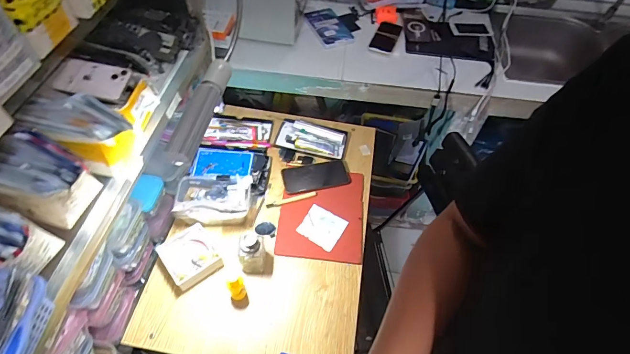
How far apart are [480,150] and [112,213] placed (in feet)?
3.777

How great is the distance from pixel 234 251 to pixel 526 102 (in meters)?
0.814

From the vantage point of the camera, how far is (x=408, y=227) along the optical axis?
1573 mm

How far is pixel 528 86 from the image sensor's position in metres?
0.947

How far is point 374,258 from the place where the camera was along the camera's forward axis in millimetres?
1078

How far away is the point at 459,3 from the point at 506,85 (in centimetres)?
30.2

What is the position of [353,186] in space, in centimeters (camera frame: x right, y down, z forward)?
(9.7, 2.3, 92.3)

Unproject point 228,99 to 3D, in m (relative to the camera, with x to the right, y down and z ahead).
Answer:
(-0.310, -0.279, 1.320)

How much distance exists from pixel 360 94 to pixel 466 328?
2.383ft

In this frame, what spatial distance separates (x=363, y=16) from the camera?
112.0 centimetres

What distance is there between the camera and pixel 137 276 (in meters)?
0.901

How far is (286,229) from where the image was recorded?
85.7 cm

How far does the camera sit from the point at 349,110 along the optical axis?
1518 millimetres

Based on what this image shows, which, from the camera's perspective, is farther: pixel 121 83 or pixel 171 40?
pixel 171 40

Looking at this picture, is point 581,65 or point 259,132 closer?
point 259,132

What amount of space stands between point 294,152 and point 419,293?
630 millimetres

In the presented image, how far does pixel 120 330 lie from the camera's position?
845mm

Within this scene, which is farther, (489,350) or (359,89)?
(359,89)

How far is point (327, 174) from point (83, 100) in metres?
0.558

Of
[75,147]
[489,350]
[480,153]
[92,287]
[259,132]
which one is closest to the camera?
[489,350]

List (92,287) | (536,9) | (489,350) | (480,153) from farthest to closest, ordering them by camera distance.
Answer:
(480,153) > (536,9) > (92,287) > (489,350)

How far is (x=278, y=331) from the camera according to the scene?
0.731m

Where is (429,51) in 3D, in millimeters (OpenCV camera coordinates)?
(328, -362, 1057)
